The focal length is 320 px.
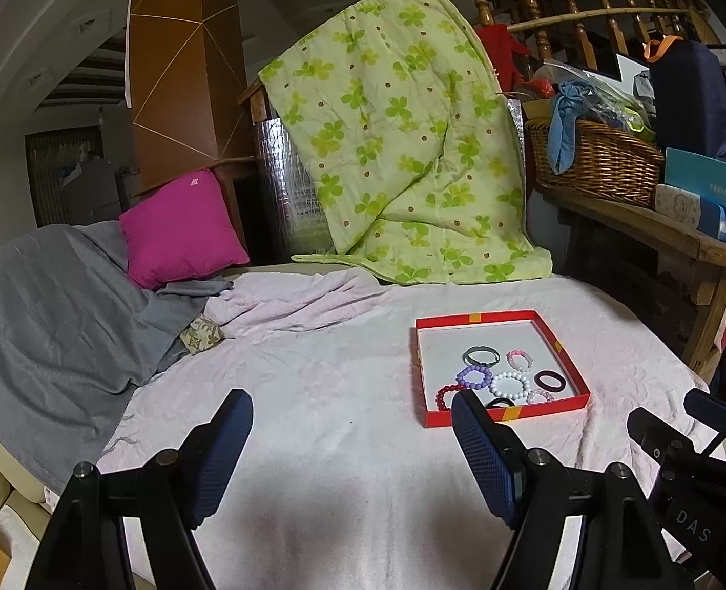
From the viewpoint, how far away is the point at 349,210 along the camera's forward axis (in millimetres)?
1056

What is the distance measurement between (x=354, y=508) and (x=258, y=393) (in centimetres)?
28.5

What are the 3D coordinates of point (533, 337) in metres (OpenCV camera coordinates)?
(0.339, 0.080, 0.558)

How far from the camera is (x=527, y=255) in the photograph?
88.9cm

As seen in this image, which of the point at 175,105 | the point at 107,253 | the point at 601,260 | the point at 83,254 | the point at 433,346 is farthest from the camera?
the point at 601,260

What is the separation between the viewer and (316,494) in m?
0.33

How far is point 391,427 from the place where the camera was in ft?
1.39

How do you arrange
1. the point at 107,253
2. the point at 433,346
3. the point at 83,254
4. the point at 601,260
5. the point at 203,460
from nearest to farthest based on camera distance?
the point at 203,460 < the point at 433,346 < the point at 83,254 < the point at 107,253 < the point at 601,260

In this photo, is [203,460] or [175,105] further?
[175,105]

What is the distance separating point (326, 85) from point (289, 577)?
1.29 meters

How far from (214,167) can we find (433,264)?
785 millimetres

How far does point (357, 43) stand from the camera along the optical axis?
0.89m

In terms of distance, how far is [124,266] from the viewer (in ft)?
2.51

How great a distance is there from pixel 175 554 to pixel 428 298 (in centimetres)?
77.6

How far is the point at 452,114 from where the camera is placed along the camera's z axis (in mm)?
938

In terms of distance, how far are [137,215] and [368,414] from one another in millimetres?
969

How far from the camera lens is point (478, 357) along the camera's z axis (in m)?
0.53

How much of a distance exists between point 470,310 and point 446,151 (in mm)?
620

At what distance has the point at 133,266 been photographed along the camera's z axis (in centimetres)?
75.2

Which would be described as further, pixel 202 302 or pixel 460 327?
pixel 202 302

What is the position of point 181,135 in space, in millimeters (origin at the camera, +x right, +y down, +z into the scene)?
(-630, -572, 871)

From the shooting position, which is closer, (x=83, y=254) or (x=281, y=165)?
(x=83, y=254)

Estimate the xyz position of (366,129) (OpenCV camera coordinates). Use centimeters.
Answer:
(1.7, -57.5, 98.5)
